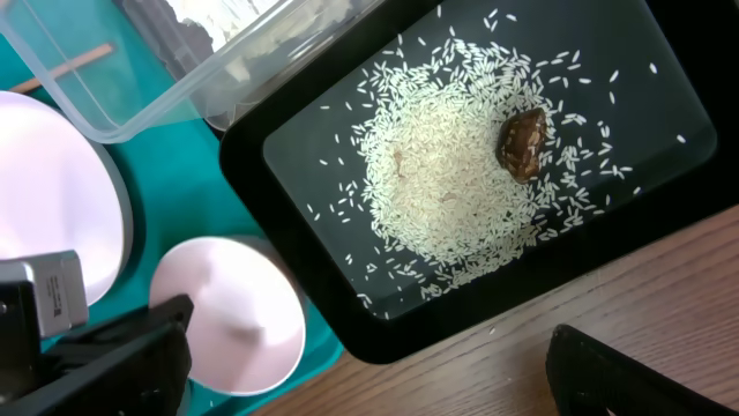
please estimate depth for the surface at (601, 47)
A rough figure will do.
Around 21 centimetres
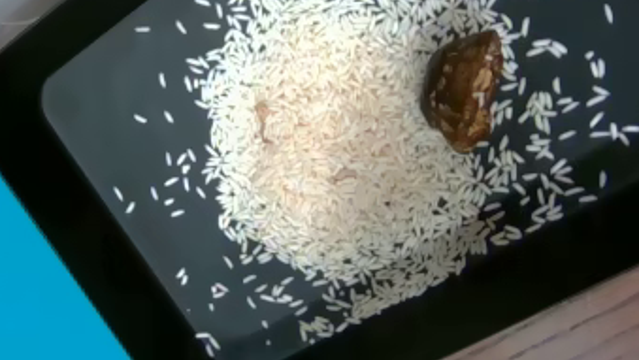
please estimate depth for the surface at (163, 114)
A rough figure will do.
Around 26 centimetres
